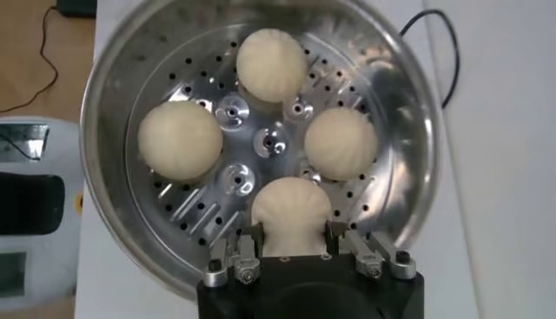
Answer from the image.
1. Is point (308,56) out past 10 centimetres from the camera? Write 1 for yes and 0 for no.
1
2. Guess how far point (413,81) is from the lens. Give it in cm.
I'd say 26.4 centimetres.
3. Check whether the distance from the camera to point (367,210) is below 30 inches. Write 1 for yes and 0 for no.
1
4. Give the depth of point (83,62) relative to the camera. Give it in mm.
1168 millimetres.
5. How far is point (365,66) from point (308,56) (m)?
It's about 0.065 metres.
